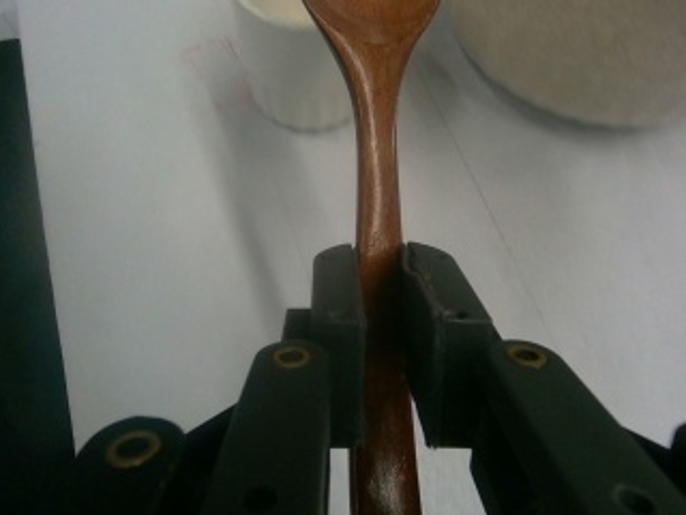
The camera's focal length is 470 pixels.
Camera distance of the point at (524, 123)?
About 0.242m.
What distance separates the point at (138, 84) from the camera?
The point at (138, 84) sits about 0.243m away.
Checking: how far is the point at (380, 239) from my camera right now?
Approximately 0.094m.
Order the point at (438, 48) and the point at (239, 217) by distance to the camera: which is closest?
I'd say the point at (239, 217).
distance from camera to the point at (209, 387)?
It's 0.193m away.
Check: the point at (7, 181) nearer than 0.2m to camera?
No
Estimate, in the real 3D scene, the distance from the point at (438, 48) to the point at (380, 239).
0.203m or so.
